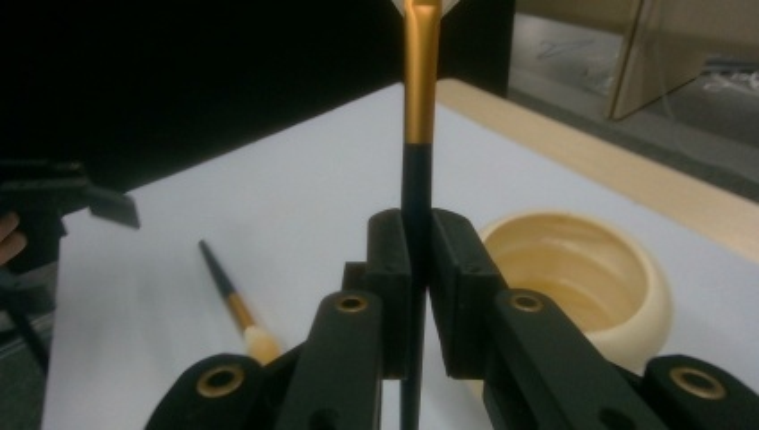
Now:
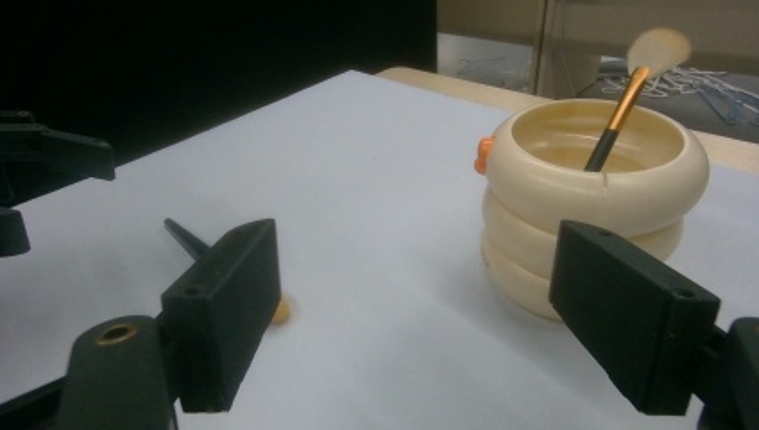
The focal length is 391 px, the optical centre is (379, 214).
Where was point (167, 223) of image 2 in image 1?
[200, 244]
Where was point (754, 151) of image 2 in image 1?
out of view
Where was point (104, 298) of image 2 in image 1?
[141, 314]
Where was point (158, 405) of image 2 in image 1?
on the gripper
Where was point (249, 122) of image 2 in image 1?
[291, 140]
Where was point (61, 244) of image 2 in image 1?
[118, 252]
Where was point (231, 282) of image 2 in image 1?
on the gripper
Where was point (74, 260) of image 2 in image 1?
[125, 271]
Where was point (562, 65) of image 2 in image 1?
[656, 58]
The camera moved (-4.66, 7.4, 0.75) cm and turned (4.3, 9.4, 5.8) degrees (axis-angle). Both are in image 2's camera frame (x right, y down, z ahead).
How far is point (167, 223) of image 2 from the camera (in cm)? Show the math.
Match in image 1: (200, 244)
Lens distortion: small
Corrected for the turn = (200, 244) rotated by (-4.3, -9.4, -5.8) degrees = (119, 302)
Parallax in y = 302 - 223 = 79 px
Pixels from centre = 302 - 214 = 88 px
Depth = (focal length × move down - pixels from centre × move ahead) / parallax = (391 × 7.4 - 88 × 0.75) / 79 = (2893.4 - 66) / 79 = 2827.4 / 79 = 35.8 cm
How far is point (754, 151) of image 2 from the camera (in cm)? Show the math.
Match in image 1: out of view, so can't triangulate
Estimated depth ≈ 37.1 cm
